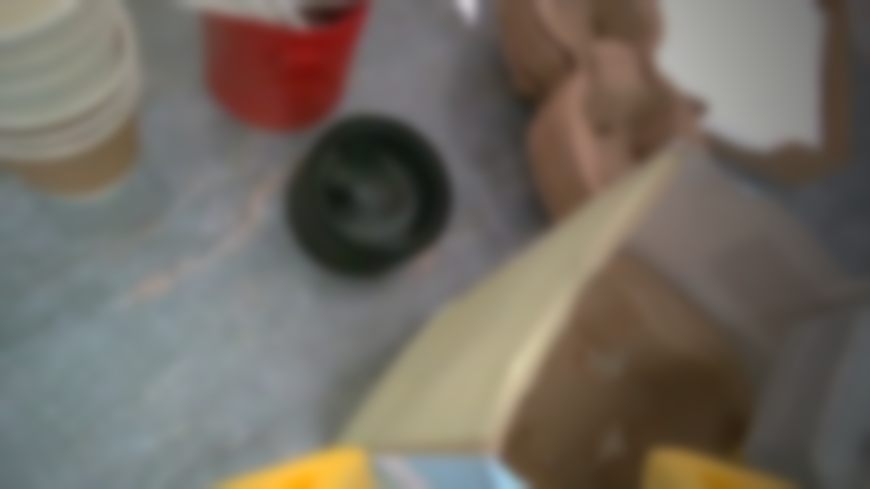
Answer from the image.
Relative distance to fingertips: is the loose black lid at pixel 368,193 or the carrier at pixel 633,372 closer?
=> The carrier
